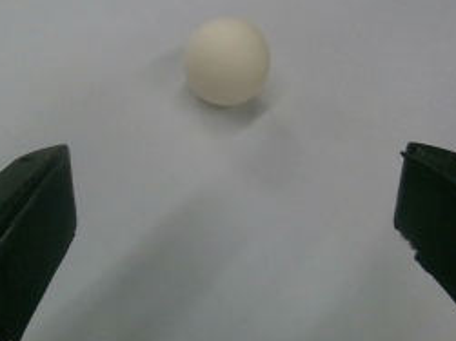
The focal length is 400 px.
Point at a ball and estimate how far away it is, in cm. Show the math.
Position in the image: (228, 60)
Opposite edges: (226, 17), (226, 106)
Size in pixels = 106 - 17 = 89 px
Physical size ≈ 3.9 cm
Distance = focal length * physical size / size in pixels = 400 * 3.9 / 89 = 17.5 cm
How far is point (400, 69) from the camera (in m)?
0.234
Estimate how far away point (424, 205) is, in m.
0.072
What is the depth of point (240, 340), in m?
0.129
